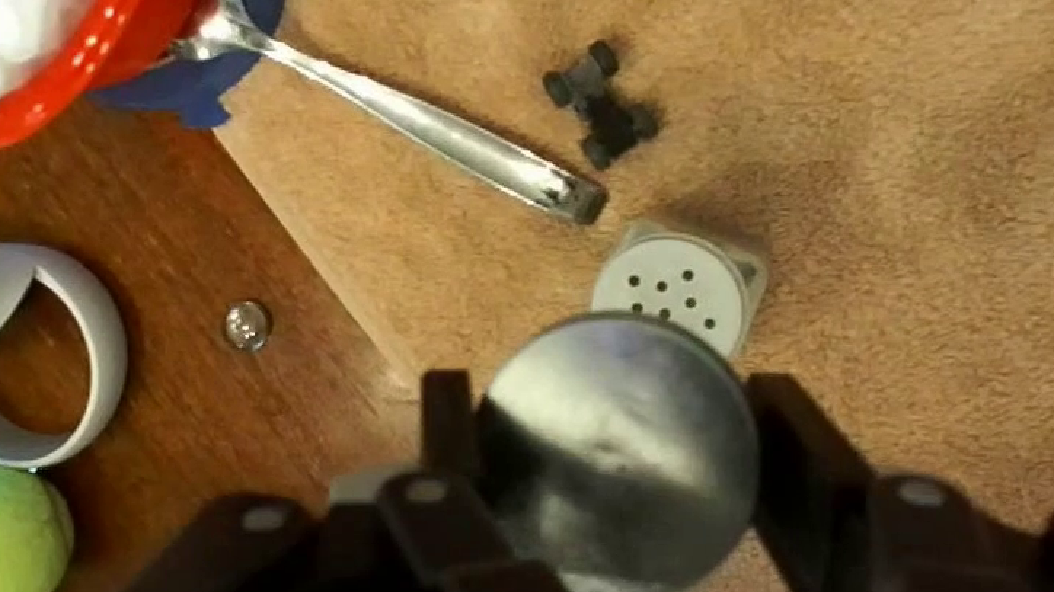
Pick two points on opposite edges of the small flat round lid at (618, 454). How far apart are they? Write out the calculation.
Real size ~ 4.4 cm
Edges: (516, 352), (724, 559)
Size in pixels = sqrt((724 - 516)**2 + (559 - 352)**2) = 293 px
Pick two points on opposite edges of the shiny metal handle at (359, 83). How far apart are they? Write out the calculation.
Real size ~ 15.3 cm
Edges: (208, 20), (587, 178)
Size in pixels = sqrt((587 - 208)**2 + (178 - 20)**2) = 411 px
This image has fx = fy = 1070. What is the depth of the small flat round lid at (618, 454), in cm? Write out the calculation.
Depth = focal length * real size / size in pixels = 1070 * 4.4 / 293 = 16.1 cm
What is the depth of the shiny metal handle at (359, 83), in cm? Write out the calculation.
Depth = focal length * real size / size in pixels = 1070 * 15.3 / 411 = 39.8 cm
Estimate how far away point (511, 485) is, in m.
0.168
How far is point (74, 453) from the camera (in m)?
0.455
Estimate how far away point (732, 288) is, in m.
0.319
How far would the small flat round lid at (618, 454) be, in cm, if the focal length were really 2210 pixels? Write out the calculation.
Depth = focal length * real size / size in pixels = 2210 * 4.4 / 293 = 33.2 cm
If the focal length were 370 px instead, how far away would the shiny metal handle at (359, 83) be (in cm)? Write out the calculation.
Depth = focal length * real size / size in pixels = 370 * 15.3 / 411 = 13.8 cm
